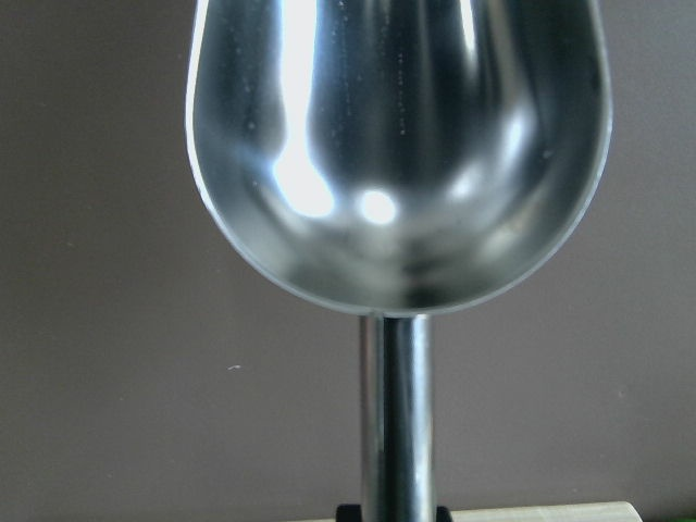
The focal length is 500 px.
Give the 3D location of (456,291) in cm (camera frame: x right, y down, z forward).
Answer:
(2.5, 0.8, 11.6)

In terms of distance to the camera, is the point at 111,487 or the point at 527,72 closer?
the point at 527,72

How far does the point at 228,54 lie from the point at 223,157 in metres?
0.025

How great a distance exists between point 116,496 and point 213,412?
0.242ft

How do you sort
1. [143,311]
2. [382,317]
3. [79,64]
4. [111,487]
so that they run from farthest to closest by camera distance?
[111,487] → [143,311] → [79,64] → [382,317]

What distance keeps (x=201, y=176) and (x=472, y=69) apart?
0.233 ft

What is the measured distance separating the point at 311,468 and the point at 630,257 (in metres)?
0.186

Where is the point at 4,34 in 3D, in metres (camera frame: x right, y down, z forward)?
(-0.138, -0.090, 0.199)

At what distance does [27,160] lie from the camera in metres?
0.213

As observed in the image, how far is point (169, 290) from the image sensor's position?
0.759 feet

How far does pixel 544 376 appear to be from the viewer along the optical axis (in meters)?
0.247

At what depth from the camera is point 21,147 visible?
21.2cm

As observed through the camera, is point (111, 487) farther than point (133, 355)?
Yes

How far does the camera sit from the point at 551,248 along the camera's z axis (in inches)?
4.68

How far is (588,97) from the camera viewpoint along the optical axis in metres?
0.126

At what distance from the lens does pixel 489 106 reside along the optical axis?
0.126 meters

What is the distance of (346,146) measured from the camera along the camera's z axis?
12.7 centimetres

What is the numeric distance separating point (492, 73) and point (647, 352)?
187mm

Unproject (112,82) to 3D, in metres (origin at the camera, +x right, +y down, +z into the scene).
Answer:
(-0.097, -0.073, 0.205)

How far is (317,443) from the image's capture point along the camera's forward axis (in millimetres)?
255

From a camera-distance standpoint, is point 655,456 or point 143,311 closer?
point 143,311

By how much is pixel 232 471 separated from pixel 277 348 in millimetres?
74

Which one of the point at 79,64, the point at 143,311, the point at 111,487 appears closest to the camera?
the point at 79,64
